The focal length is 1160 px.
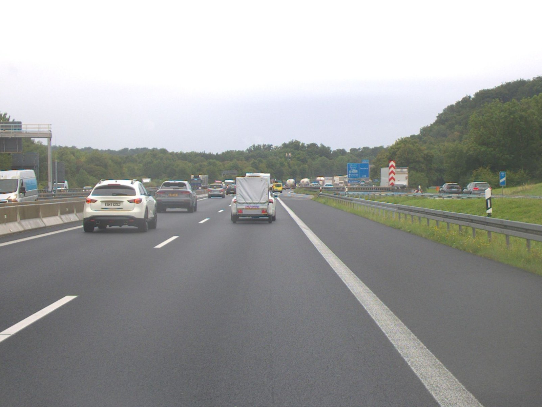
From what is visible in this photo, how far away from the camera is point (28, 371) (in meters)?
9.37

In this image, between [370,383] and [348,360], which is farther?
[348,360]

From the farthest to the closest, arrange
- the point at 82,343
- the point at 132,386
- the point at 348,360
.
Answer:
the point at 82,343 → the point at 348,360 → the point at 132,386

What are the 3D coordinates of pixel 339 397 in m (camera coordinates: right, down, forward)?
(0.50, 1.39, 8.38)

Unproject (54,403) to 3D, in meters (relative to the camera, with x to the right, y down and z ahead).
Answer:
(-1.50, 1.38, 8.08)

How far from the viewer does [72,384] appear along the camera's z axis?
28.9 feet

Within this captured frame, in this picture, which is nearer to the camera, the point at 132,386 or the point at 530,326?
the point at 132,386

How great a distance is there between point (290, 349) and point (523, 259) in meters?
12.4

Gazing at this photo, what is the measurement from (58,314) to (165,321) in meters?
1.44

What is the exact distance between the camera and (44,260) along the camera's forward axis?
2266 centimetres

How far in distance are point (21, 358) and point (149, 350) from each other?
120 centimetres

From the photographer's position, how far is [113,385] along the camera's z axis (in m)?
8.82

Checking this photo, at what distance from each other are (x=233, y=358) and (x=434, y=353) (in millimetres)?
1826

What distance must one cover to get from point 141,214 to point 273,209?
32.4 feet

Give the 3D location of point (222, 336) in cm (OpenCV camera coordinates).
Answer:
(-48, 131, 1147)

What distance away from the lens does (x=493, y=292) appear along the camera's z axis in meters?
16.3

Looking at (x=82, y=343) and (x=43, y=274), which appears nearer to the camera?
(x=82, y=343)

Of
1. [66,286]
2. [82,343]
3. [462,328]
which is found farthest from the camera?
[66,286]

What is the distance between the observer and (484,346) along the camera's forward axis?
10.7 meters

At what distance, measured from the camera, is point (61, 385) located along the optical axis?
28.7 ft

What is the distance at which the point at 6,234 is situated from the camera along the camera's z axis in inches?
1254

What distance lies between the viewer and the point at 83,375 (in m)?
9.32

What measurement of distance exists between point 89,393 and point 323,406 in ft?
5.63
